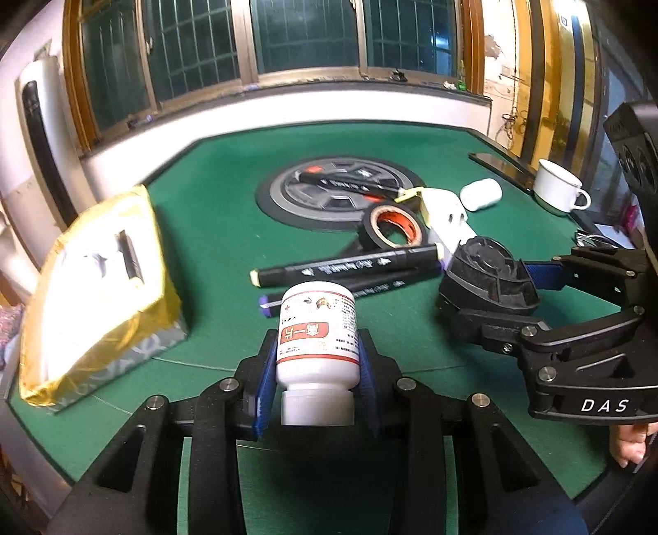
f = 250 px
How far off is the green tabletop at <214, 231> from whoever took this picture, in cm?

About 26.4 centimeters from the camera.

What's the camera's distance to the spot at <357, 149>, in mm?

Close to 422 millimeters.

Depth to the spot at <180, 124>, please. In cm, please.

Maybe 109.1 centimeters.

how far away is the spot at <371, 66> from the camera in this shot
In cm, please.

Depth: 99.5 centimeters.

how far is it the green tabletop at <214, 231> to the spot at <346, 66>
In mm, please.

It comes to 1315 millimeters.

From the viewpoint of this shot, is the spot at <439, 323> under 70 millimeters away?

no

